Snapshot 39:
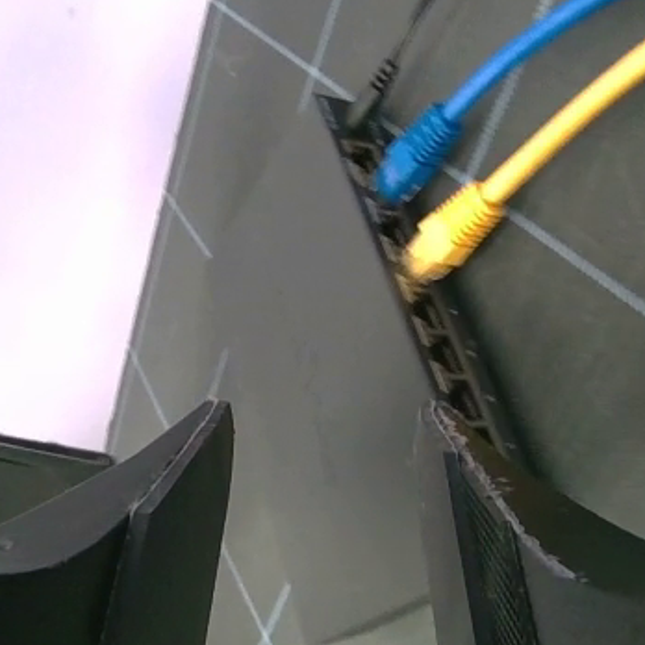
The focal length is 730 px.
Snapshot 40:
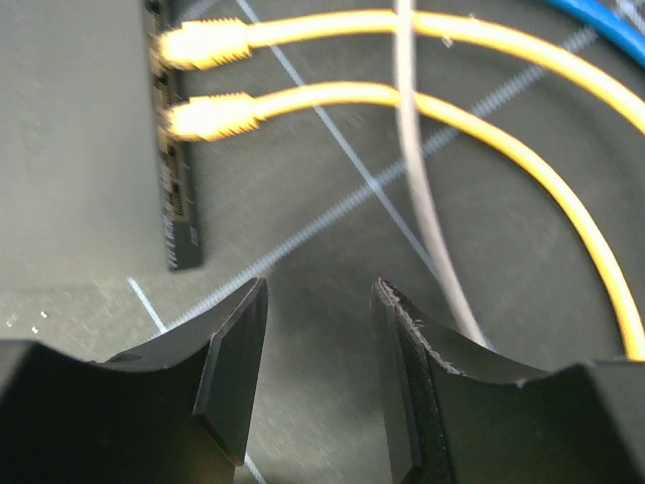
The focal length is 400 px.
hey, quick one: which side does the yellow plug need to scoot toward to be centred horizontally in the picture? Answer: right
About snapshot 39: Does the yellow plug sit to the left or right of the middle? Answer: right
